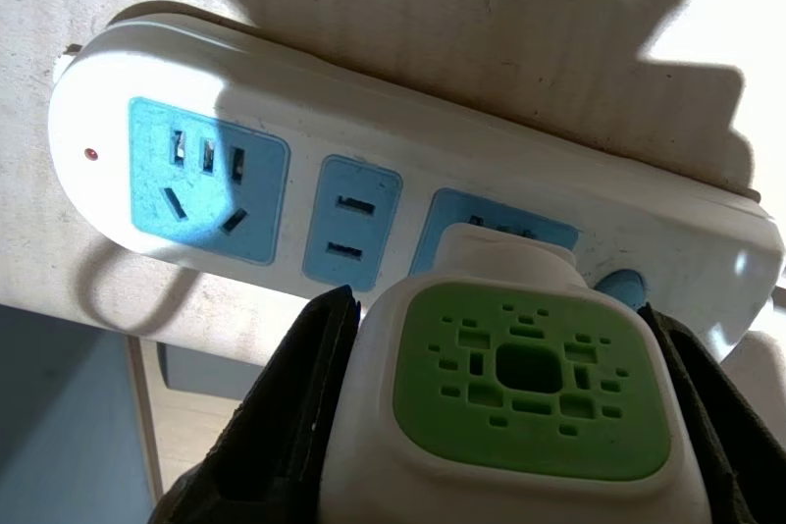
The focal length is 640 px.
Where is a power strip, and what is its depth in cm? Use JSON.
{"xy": [279, 173], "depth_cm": 15.0}
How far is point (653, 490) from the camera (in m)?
0.07
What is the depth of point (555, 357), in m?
0.09
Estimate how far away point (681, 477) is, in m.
0.08
